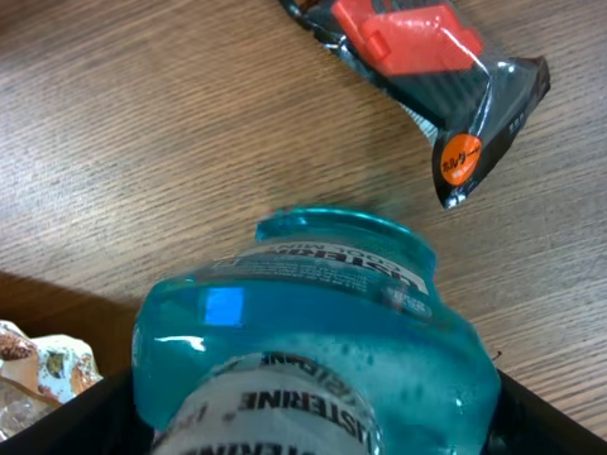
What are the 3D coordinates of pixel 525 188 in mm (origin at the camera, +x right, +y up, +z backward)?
(111, 19, -202)

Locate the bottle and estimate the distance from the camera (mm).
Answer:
(315,341), 65 mm

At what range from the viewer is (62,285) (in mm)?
210

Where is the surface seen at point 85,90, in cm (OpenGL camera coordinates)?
(-10.0, 6.3, -19.0)

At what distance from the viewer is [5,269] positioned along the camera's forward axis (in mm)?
207

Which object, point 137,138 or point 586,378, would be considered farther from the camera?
point 586,378

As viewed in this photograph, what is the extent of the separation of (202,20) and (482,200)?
0.16m

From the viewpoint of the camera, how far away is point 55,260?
20.7 cm

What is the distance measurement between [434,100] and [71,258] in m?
0.19

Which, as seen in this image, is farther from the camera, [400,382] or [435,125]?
[435,125]

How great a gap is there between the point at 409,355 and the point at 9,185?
0.690ft

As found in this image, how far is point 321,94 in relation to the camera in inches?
7.53

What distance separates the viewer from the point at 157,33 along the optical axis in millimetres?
185

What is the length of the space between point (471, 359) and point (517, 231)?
0.16 metres

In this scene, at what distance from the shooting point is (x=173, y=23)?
184mm

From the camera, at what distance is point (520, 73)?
0.508 feet

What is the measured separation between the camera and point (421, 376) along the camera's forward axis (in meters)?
0.07
